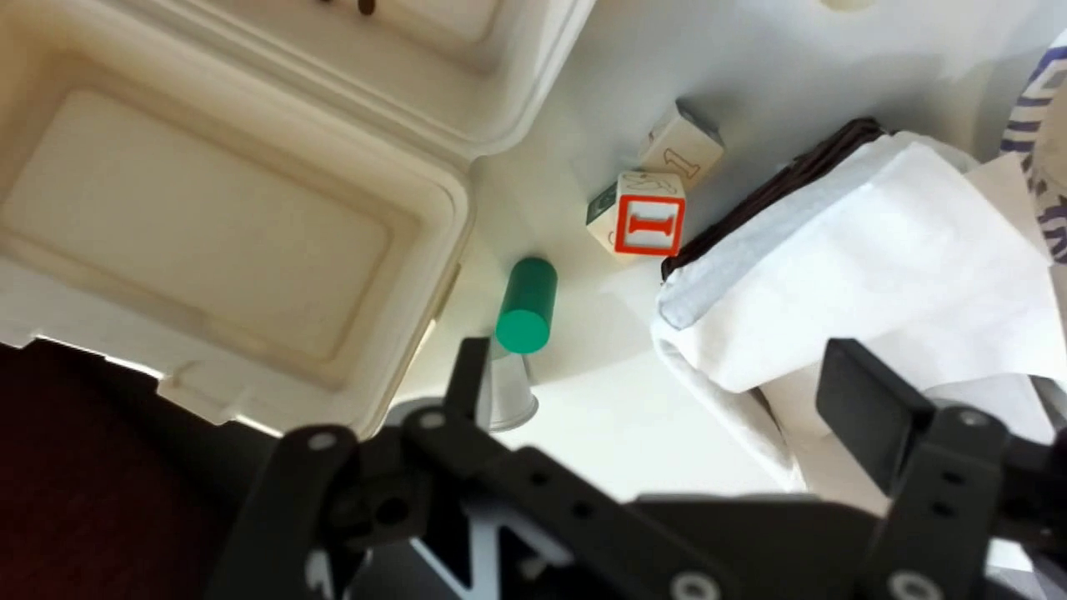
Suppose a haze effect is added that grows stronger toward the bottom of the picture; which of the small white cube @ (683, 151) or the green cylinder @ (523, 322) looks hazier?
the green cylinder
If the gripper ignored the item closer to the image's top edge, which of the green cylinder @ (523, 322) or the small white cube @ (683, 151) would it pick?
the green cylinder
